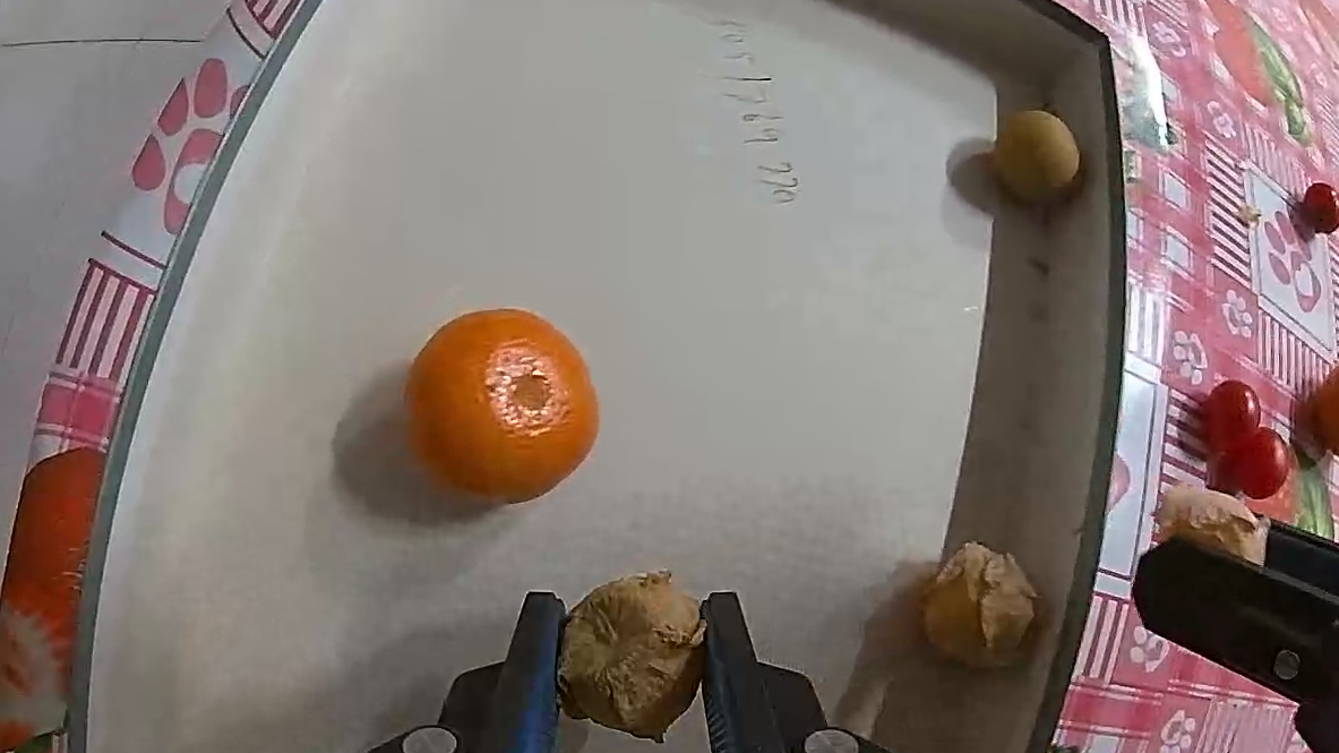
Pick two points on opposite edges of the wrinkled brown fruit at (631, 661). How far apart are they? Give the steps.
Real size ≈ 2.6 cm
Endpoints: (618, 731), (650, 572)
Apparent size = √((650 − 618)² + (731 − 572)²) = 162 px
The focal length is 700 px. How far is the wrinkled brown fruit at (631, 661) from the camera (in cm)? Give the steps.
Distance from the camera = focal length × real size / apparent size = 700 × 2.6 / 162 = 11.2 cm
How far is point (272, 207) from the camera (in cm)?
15.0
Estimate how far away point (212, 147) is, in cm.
14.4
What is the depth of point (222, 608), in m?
0.144
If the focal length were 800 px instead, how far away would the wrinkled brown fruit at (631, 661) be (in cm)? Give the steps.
Distance from the camera = focal length × real size / apparent size = 800 × 2.6 / 162 = 12.8 cm
